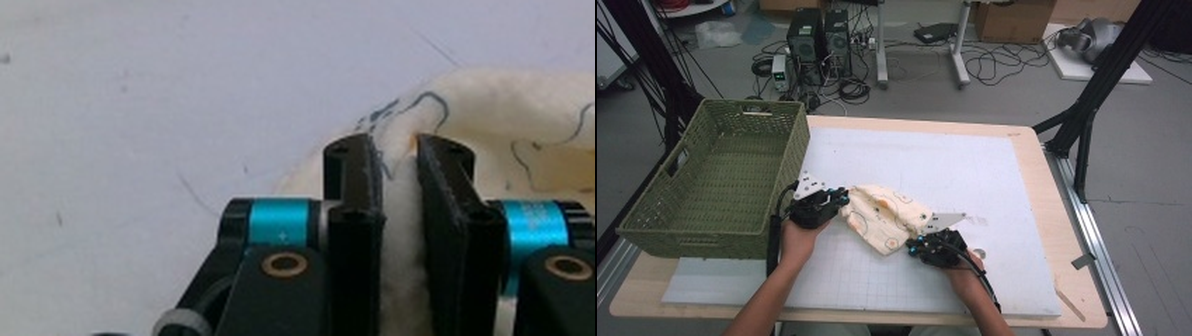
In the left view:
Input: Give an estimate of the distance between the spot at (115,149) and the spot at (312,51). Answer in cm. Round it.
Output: Somewhere around 11 cm.
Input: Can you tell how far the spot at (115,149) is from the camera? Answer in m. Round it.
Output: Estimated at 0.21 m.
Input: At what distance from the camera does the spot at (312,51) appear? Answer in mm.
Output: 264 mm, roughly.
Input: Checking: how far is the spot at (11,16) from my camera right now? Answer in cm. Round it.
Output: Roughly 27 cm from the viewpoint.
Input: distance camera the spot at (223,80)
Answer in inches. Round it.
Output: It's 10 in away.
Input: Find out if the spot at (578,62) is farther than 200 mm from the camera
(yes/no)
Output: yes
